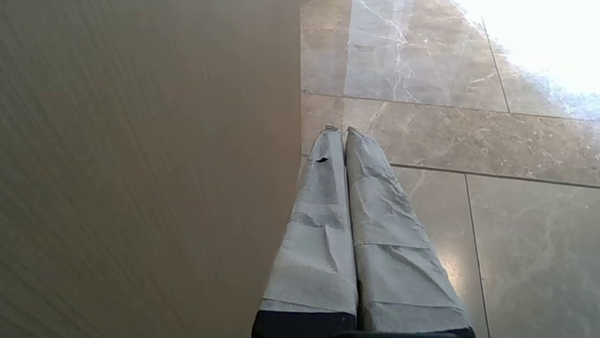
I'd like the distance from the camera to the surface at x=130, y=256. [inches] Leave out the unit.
8.6
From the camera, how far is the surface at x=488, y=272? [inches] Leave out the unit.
32.0
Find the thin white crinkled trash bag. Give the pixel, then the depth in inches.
Not in frame
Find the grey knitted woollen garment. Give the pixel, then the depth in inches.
Not in the image
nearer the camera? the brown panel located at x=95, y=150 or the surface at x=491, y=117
brown panel located at x=95, y=150
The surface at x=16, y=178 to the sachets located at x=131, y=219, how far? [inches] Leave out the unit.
No sachets in view
